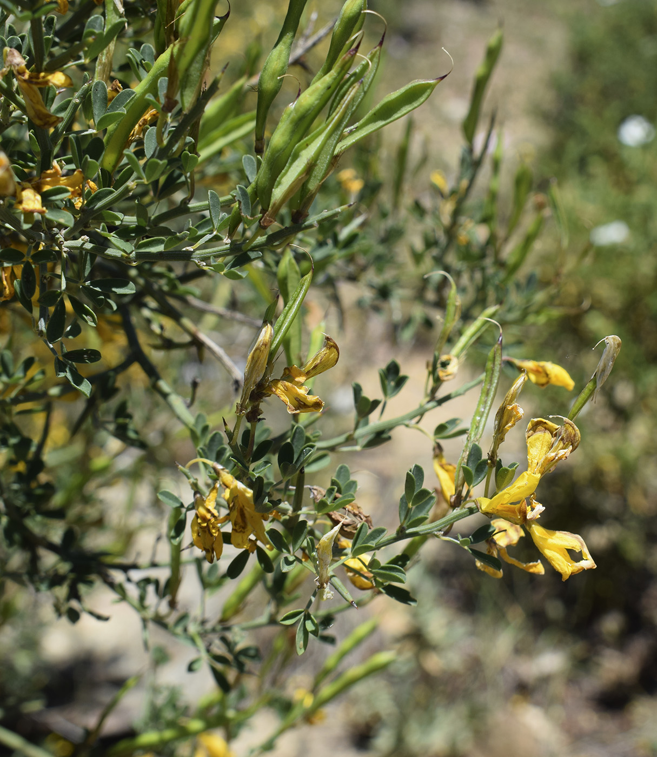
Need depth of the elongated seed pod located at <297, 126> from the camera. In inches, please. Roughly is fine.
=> 6 inches or so.
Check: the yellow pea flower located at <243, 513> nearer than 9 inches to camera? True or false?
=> True
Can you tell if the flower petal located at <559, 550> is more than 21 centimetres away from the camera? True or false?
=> False
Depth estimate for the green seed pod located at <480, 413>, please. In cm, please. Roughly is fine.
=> It's 18 centimetres away.
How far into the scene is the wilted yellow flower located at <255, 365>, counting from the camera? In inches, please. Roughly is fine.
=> 6 inches from the camera.
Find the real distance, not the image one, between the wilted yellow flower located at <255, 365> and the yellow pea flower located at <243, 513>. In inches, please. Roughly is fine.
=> It's about 1 inch.
